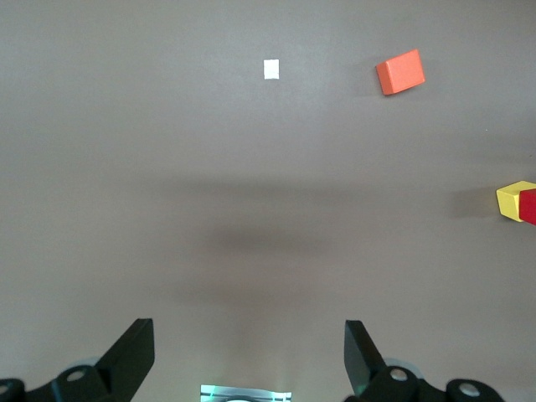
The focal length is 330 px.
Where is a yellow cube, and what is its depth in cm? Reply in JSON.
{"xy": [507, 194], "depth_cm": 54.9}
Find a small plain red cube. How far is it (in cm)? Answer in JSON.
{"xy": [400, 73], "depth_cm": 48.0}
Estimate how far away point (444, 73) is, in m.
0.53
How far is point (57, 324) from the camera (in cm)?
66.2
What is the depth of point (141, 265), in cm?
62.4
